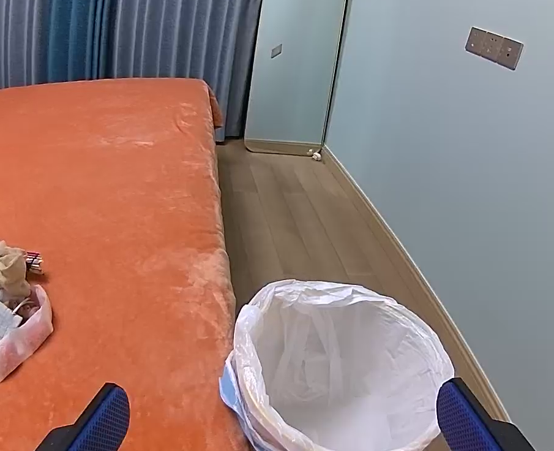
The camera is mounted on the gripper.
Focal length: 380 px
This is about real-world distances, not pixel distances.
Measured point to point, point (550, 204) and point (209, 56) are 184.8 cm apart.
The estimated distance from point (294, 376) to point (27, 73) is 227.1 cm.
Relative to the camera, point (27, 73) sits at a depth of 177.4 cm.
